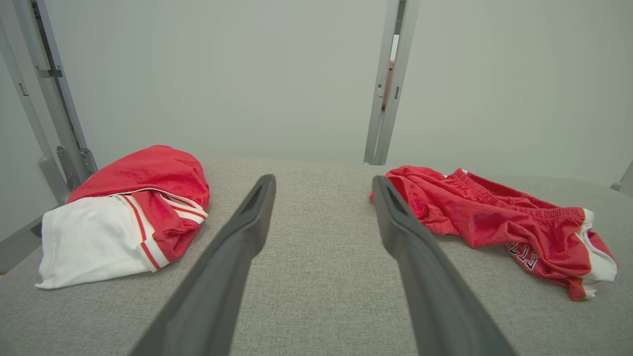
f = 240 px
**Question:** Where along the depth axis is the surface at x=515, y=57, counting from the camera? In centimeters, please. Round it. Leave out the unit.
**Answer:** 68

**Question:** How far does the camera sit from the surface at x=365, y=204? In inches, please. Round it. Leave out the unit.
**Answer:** 14

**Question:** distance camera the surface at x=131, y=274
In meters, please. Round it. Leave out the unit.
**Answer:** 0.24

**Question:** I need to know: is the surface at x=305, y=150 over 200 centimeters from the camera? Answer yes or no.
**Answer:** No

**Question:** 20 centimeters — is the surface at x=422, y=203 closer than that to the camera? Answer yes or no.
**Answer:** No

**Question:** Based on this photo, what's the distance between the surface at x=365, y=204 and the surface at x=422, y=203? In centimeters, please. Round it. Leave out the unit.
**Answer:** 8

